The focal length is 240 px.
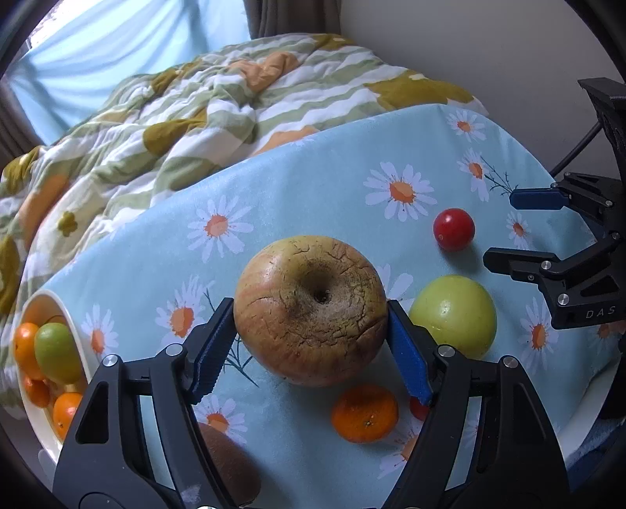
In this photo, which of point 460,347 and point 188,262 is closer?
point 460,347

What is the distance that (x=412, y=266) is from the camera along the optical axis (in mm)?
154

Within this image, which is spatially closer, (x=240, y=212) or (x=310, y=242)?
(x=310, y=242)

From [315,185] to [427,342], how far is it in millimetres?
141

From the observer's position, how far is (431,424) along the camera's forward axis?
0.139ft

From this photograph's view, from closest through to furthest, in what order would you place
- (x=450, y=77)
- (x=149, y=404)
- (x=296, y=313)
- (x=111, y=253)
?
(x=296, y=313) < (x=149, y=404) < (x=111, y=253) < (x=450, y=77)

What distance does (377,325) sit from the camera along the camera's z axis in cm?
9.1

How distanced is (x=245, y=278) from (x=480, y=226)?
18.4cm

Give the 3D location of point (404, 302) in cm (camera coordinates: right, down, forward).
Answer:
(6.0, 4.0, 14.4)

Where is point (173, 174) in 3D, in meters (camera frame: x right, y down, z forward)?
(-0.223, -0.104, 0.335)

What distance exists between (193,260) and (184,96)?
2.323 ft

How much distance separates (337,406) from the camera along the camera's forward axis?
0.334 feet

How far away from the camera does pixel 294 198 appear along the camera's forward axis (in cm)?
18.0

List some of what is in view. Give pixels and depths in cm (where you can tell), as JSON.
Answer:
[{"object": "green apple", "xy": [454, 315], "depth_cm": 9.5}, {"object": "daisy tablecloth", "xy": [313, 203], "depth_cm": 17.7}, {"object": "white bowl", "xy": [35, 305]}, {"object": "red tomato", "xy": [454, 229], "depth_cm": 14.1}, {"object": "kiwi", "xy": [231, 466]}, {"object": "tangerine", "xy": [364, 413], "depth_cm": 9.2}]

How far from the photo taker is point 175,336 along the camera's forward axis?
13.6 cm

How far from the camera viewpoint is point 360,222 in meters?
0.170

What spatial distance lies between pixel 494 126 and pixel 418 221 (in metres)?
0.189

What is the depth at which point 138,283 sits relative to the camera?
152 mm
